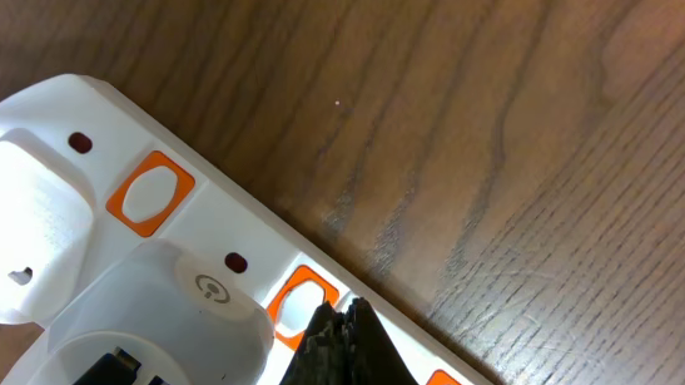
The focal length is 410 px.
distance from camera to point (546, 291)? Answer in cm.
Around 14 centimeters.
What's nearer the camera in this picture, point (489, 251) or point (55, 213)?
Point (55, 213).
Estimate depth: point (422, 270). Answer in cm.
Around 14 centimeters.
How far apart, point to point, are point (643, 83) and point (546, 291)? Answer in cm.
Around 8 centimeters.
How far is point (411, 156) to point (489, 251)? Answer in cm.
Around 4 centimeters.
Point (490, 247): less than 20 centimeters from camera?
Yep.
For this image, is point (411, 156) less than 6 centimeters away from the camera?
Nope.
What depth would a depth sensor at the camera report for point (643, 83)? Answer in cm.
Around 13 centimeters.
